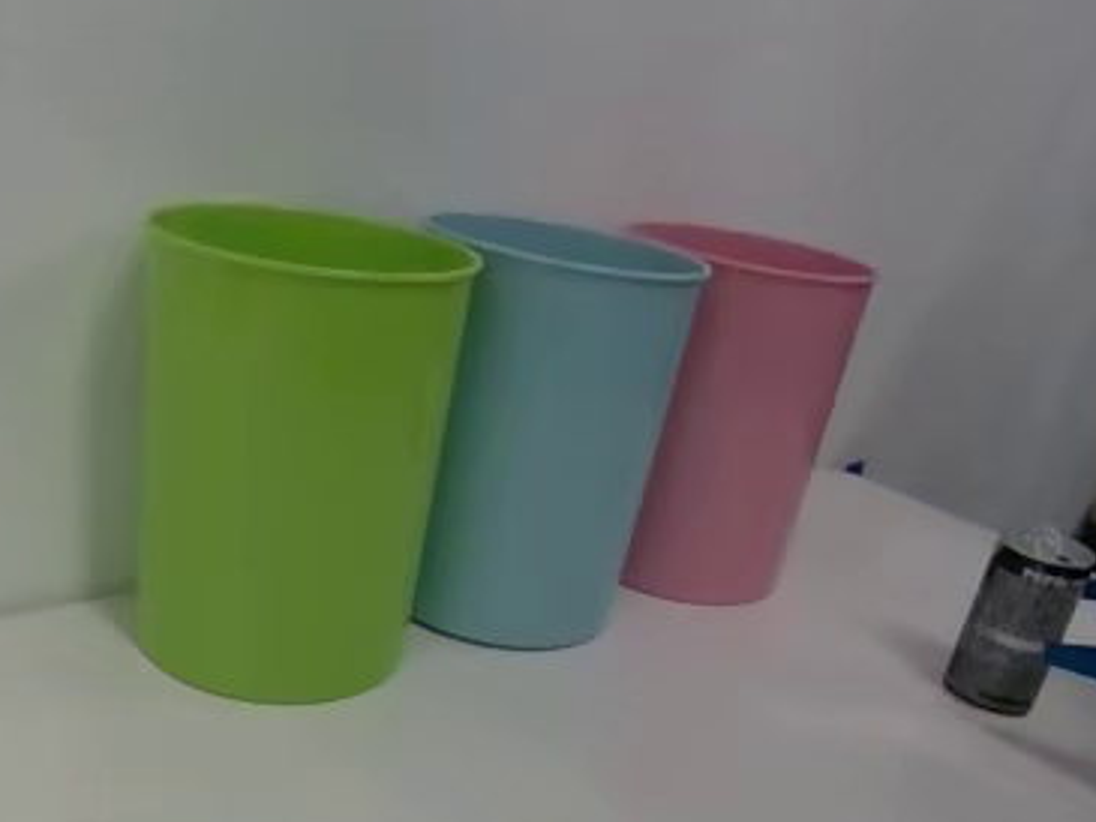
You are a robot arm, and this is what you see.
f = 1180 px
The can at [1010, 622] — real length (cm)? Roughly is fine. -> 11 cm.
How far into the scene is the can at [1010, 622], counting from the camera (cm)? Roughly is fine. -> 65 cm.
